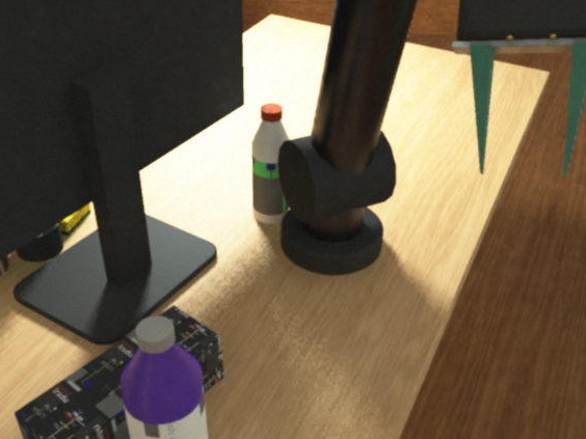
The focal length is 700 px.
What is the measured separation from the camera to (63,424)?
0.643 meters

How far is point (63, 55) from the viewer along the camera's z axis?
71.3 cm

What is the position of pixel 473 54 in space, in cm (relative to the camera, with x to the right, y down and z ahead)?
(15.4, -14.1, 59.5)

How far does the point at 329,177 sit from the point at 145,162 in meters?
0.230

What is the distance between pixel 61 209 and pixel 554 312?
1398 mm

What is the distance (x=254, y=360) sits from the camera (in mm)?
798

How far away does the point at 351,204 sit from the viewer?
34.59 inches

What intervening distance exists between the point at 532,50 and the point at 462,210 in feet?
1.563

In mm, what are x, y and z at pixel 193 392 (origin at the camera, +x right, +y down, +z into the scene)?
(-83, 146, 588)

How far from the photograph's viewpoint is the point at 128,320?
833 millimetres

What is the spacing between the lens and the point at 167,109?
0.879m

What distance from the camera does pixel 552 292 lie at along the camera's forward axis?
185.6cm

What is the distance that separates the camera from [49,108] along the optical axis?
72.0 centimetres

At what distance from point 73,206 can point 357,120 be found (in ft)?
1.091

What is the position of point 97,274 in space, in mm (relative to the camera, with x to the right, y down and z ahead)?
(-248, 70, 898)

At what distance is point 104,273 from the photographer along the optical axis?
0.900 metres
